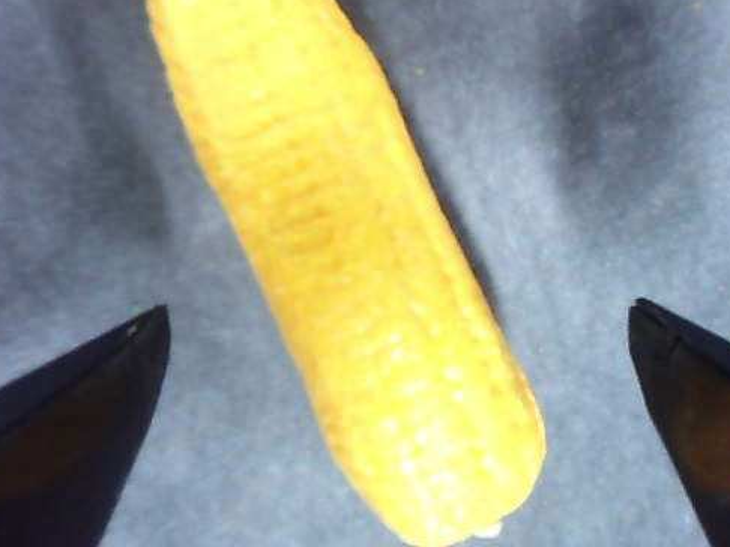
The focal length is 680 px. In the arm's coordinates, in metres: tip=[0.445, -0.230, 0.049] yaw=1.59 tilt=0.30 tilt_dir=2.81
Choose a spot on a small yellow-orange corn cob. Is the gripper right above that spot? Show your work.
Small yellow-orange corn cob: pixel (346, 232)
Spot straight below the gripper: (387, 289)
Gap right in the image ≈ -0.011 m
Gap up in the image ≈ 0.019 m
Image right, in the arm's axes = (cos(yaw), sin(yaw)) = (cos(1.59), sin(1.59)) = (-0.019, 1.000)
Image up, in the arm's axes = (-sin(yaw), cos(yaw)) = (-1.000, -0.019)
Move = gap right × image right + gap up × image up = -0.011 × (-0.019, 1.000) + 0.019 × (-1.000, -0.019) = (-0.019, -0.011) m
New position = tip + move = (0.445, -0.230) + (-0.019, -0.011) = (0.426, -0.241) m
Length of the move = √((-0.019)² + (-0.011)²) = 0.022 m
Lined up (within 0.02 m)? 0.022 ≥ 0.02, so no
